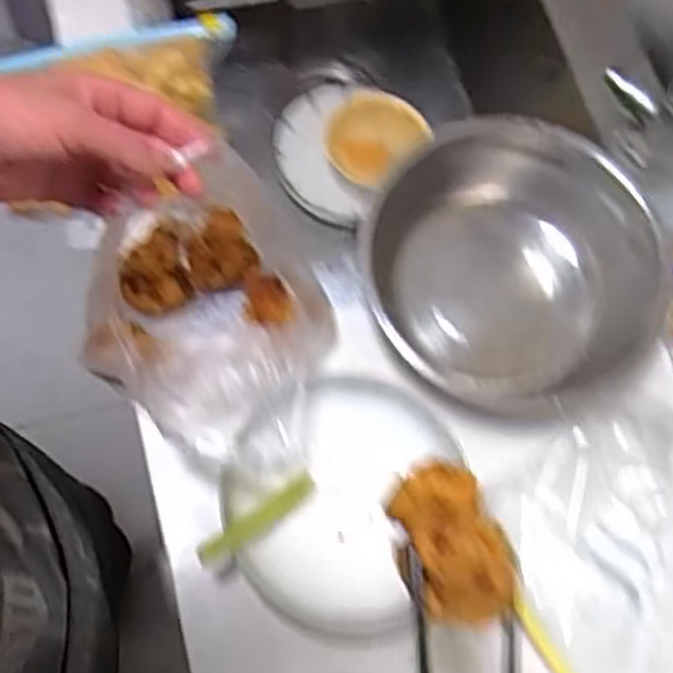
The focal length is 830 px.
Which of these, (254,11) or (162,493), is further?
(254,11)

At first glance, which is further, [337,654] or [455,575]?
[337,654]

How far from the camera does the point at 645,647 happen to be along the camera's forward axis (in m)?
0.59

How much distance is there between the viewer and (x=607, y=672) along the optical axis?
0.58 m

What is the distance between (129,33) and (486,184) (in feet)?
1.07

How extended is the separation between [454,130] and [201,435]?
12.86 inches

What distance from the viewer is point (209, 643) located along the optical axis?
58.7cm

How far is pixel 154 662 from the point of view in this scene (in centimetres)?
121.7

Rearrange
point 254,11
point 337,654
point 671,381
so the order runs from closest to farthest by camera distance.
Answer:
point 337,654 → point 671,381 → point 254,11

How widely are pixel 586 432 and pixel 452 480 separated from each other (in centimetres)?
34.5

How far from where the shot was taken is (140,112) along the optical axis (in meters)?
0.44

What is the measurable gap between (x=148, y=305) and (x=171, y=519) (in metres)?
0.16

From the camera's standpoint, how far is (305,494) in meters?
0.59

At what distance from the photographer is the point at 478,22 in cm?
92.4

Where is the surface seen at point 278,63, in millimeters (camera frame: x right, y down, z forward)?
(-66, -300, 915)

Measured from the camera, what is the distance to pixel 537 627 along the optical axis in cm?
57.2

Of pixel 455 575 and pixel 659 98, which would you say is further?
pixel 659 98

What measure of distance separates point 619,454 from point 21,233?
1.15 metres

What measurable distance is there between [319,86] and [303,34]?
0.273 ft

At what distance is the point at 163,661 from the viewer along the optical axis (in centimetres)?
121.7

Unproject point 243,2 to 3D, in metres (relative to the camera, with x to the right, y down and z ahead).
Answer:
(-0.097, -0.338, 0.842)

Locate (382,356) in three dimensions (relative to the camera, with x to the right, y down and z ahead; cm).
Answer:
(3.4, 1.7, 65.3)

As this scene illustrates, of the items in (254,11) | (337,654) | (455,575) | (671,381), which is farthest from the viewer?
(254,11)
